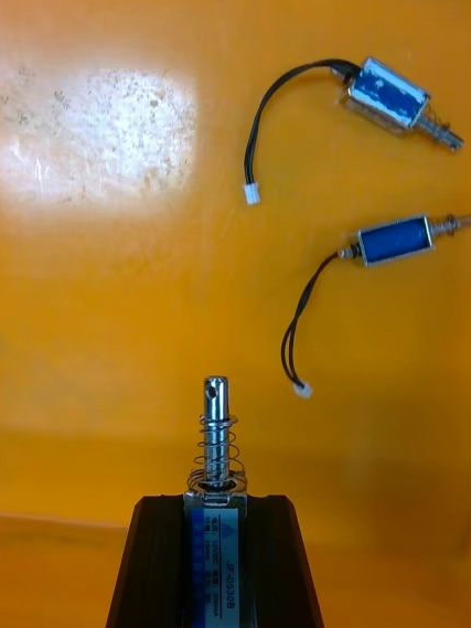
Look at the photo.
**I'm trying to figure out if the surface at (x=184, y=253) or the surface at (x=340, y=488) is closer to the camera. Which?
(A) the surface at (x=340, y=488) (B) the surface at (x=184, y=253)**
B

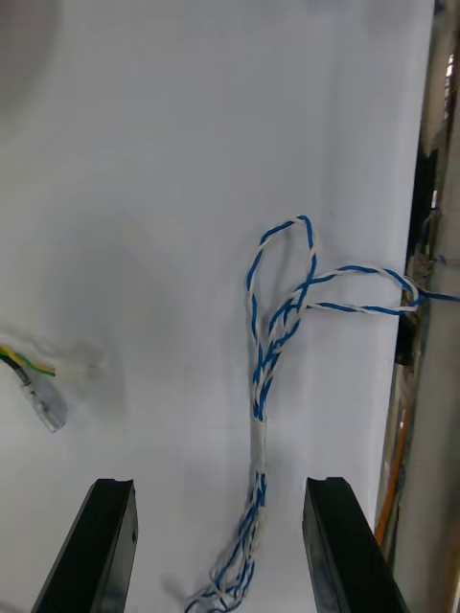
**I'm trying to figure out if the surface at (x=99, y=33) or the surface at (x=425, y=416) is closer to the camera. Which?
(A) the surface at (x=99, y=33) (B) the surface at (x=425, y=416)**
A

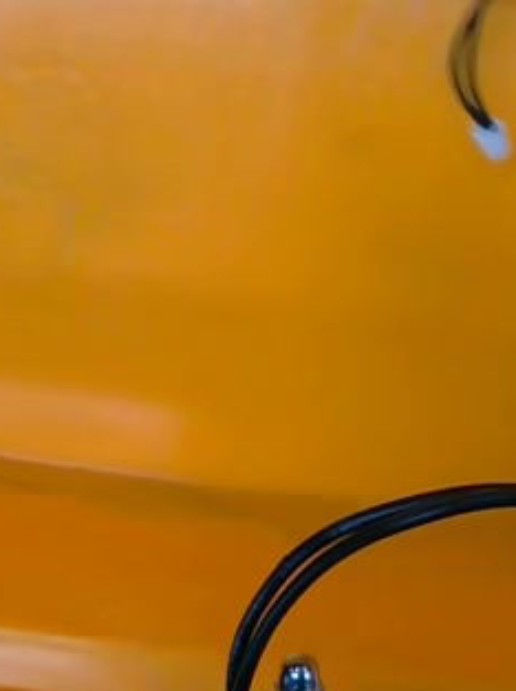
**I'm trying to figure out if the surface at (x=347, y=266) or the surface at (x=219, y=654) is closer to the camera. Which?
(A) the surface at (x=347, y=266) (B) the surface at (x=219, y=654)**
B

